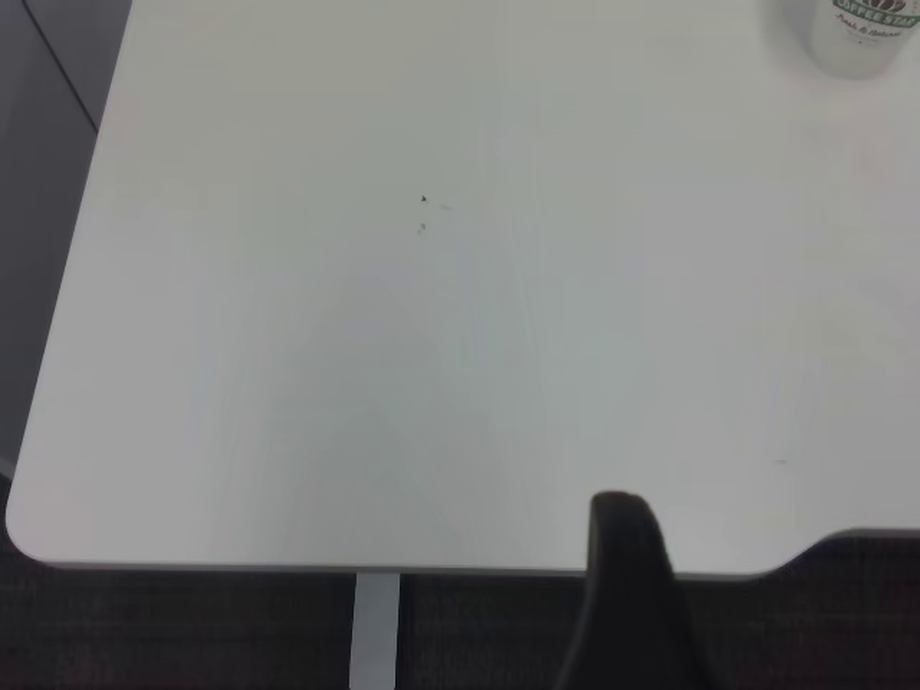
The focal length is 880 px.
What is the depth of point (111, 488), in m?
0.489
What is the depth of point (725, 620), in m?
1.221
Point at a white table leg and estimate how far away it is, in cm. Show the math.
Position in the image: (375, 624)
Edges: (353, 630), (397, 632)
Span in the image = √((397 - 353)² + (632 - 630)²) = 44 px
True span ≈ 6.1 cm
Depth = focal length × true span / span in the image = 880 × 6.1 / 44 = 122.0 cm
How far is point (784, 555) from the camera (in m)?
0.469
